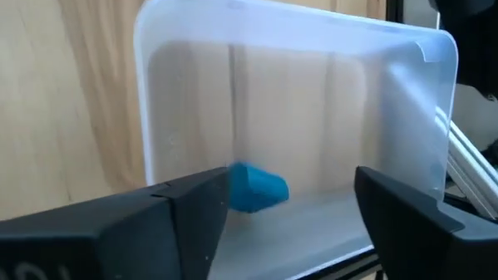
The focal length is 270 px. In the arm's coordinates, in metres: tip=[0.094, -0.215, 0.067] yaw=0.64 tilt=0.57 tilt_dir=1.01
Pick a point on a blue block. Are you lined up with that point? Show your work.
Blue block: at (256, 187)
Going straight down, the gripper lands at: (223, 147)
Gap right in the picture ≈ 0.012 m
Gap up in the picture ≈ -0.023 m
Picture right, in the arm's axes = (cos(yaw), sin(yaw)) = (cos(0.64), sin(0.64)) = (0.802, 0.597)
Picture up, in the arm's axes = (-sin(yaw), cos(yaw)) = (-0.597, 0.802)
Move = gap right × picture right + gap up × picture up = 0.012 × (0.802, 0.597) + (-0.023) × (-0.597, 0.802) = (0.023, -0.011) m
New position = tip + move = (0.094, -0.215) + (0.023, -0.011) = (0.117, -0.226) m
Length of the move = √(0.023² + (-0.011)²) = 0.025 m
Lined up (within 0.02 m)? 0.025 ≥ 0.02, so no
